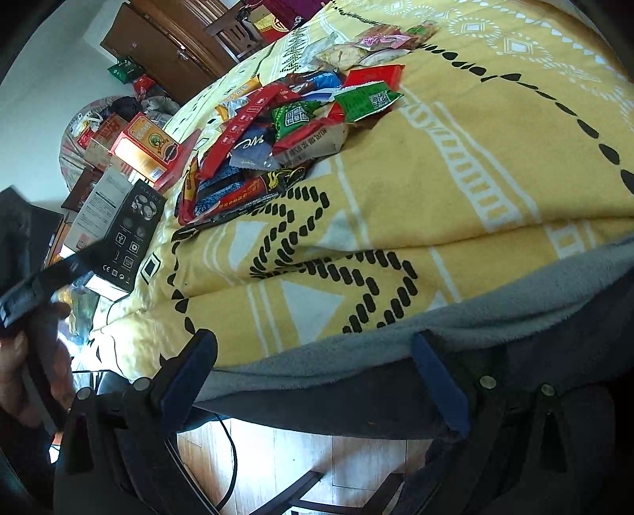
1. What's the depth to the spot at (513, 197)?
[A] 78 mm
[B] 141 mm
[A]
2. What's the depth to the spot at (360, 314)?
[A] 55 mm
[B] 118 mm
[B]
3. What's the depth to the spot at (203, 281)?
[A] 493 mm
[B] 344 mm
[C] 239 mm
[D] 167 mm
[D]
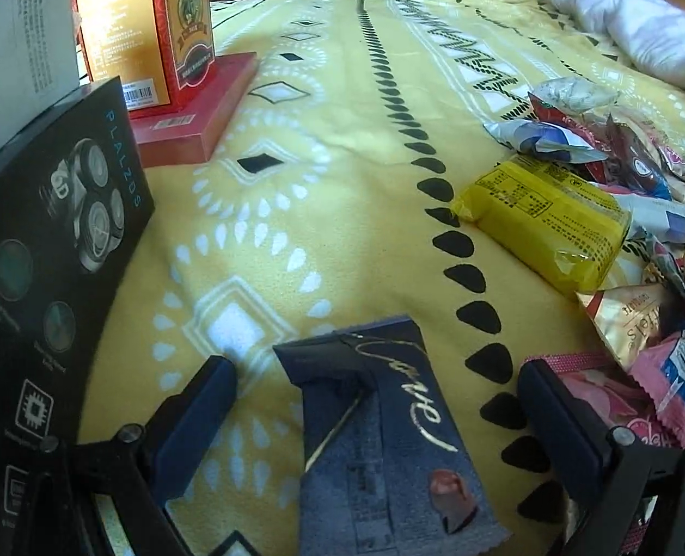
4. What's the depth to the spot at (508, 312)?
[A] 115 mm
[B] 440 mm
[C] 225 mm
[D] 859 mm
[A]
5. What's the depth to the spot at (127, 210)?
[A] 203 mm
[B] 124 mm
[B]
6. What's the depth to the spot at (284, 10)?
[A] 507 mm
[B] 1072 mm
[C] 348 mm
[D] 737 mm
[A]
